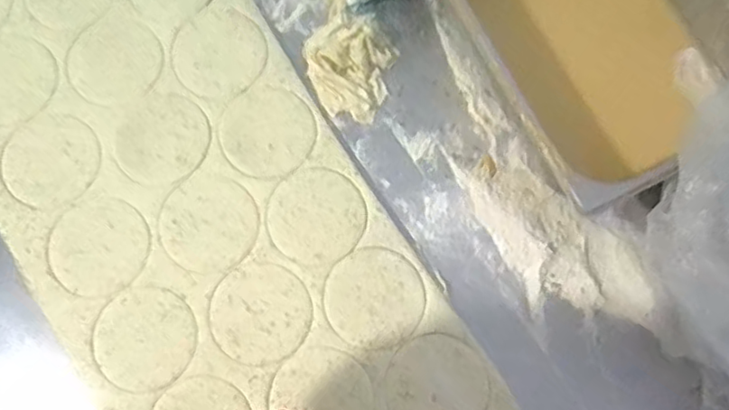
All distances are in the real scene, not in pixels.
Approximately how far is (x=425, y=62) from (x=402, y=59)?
2.5 centimetres

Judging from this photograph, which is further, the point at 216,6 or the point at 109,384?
the point at 216,6

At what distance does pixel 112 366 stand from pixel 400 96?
1.316 feet

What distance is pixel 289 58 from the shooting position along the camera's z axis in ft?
2.323

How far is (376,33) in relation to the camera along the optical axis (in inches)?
27.71

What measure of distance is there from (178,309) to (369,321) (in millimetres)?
189

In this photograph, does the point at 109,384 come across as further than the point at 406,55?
No

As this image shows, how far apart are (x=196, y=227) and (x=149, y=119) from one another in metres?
0.136

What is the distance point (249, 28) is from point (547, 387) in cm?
49.9

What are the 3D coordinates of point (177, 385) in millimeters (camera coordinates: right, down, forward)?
(-179, 173, 600)

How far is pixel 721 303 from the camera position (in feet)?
1.518

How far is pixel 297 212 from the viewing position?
2.136 feet

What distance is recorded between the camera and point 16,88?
70.2cm

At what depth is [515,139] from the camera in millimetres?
695

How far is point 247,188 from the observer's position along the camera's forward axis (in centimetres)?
66.6

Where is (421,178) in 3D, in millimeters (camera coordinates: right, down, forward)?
(60, -27, 674)

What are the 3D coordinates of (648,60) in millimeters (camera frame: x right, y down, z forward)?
(321, -162, 740)

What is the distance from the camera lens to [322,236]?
2.116 ft

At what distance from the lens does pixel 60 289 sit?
629 millimetres

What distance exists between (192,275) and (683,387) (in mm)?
494

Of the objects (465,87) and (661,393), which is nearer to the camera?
(661,393)
